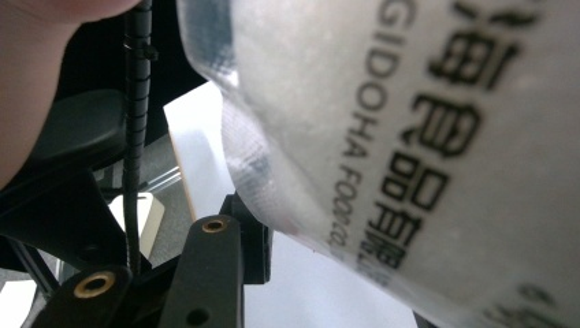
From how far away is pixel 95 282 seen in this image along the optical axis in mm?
68

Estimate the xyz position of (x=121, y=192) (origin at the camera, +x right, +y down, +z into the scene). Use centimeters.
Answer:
(-69.1, 11.7, 121.5)

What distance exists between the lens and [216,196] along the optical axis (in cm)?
27.1

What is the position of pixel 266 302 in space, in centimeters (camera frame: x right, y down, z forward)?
(-1.6, 9.5, 20.3)

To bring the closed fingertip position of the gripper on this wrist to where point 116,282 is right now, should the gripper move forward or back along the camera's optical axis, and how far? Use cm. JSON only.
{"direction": "back", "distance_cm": 4.6}

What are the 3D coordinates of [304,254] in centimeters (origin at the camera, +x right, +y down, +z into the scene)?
(1.1, 6.6, 21.5)

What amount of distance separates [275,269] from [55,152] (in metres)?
0.18

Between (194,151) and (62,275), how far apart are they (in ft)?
3.74

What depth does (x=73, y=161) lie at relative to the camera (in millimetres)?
217

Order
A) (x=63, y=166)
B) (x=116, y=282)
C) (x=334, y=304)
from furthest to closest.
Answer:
(x=63, y=166)
(x=334, y=304)
(x=116, y=282)

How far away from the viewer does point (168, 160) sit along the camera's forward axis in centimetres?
133.4

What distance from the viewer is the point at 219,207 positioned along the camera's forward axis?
0.865 ft

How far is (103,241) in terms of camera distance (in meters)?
0.30

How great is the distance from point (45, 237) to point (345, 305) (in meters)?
0.26

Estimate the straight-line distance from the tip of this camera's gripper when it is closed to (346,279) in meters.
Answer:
0.11

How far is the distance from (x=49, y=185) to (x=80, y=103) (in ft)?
0.24

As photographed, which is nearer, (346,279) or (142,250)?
(346,279)

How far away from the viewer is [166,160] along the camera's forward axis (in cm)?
134.1

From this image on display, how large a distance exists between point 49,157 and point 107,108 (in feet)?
0.19

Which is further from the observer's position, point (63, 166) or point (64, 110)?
point (64, 110)

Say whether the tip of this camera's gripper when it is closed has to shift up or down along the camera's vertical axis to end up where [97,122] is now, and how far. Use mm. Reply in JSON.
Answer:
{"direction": "up", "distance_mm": 39}

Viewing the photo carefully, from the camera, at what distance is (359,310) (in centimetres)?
18.2

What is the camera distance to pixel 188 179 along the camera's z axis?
0.30 meters

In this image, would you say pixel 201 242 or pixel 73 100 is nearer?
pixel 201 242

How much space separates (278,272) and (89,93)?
0.22 m

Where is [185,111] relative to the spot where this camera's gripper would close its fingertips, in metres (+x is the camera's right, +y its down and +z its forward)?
(-0.136, -0.070, 0.250)

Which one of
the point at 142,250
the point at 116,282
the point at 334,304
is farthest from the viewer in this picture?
the point at 142,250
